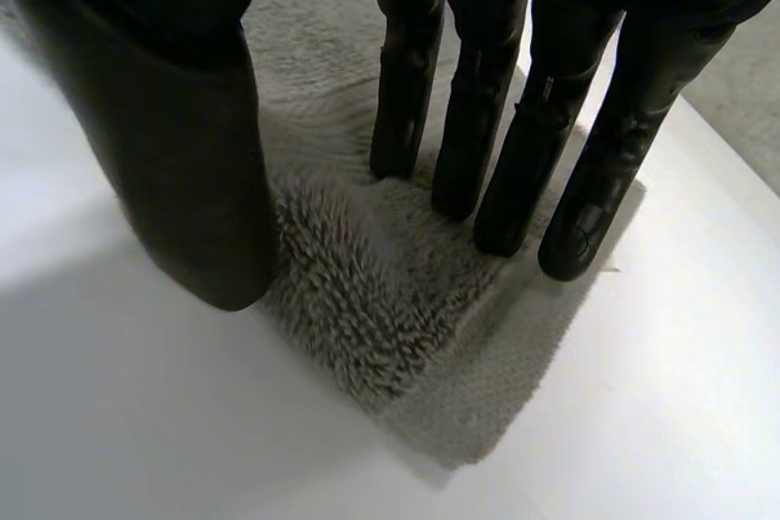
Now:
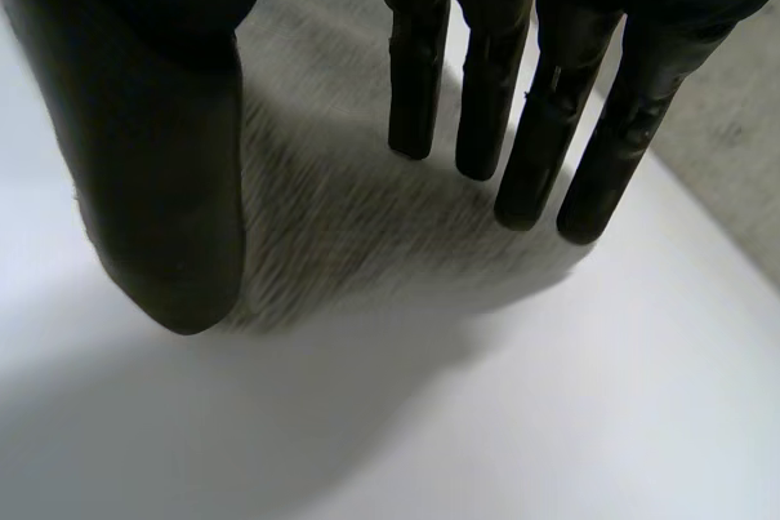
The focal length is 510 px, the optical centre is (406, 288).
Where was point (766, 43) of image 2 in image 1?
out of view
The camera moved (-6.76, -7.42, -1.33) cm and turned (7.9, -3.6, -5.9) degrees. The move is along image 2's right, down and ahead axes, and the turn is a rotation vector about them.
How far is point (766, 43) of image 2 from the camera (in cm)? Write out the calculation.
In image 1: out of view, so can't triangulate
Depth ≈ 51.7 cm
